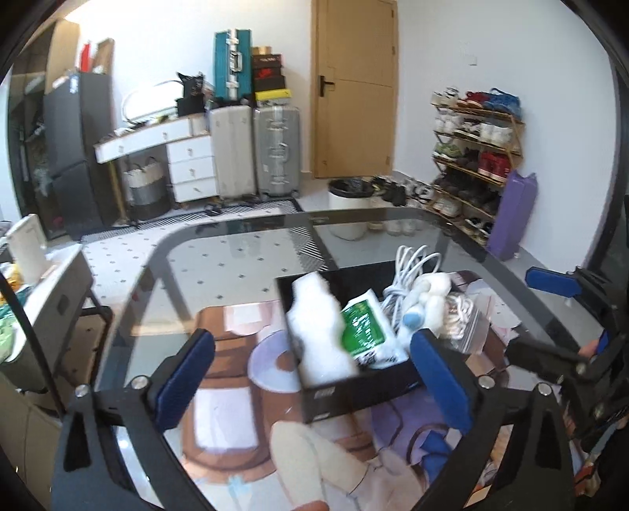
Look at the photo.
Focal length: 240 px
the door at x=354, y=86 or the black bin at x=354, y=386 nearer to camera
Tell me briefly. I'd say the black bin.
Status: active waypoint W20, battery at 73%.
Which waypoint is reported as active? W20
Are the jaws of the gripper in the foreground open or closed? Open
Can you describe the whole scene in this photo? A glass-topped table holds a black box of assorted items, including a green-and-white packet and a white cable, with black and blue gripper parts in the foreground. Behind it is a room with white walls, a wooden door, a white desk with drawers and several suitcases. A rack full of shoes stands against the wall on the right.
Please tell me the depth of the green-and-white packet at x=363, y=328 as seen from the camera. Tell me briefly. Roughly 18.1 centimeters.
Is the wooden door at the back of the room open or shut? Shut
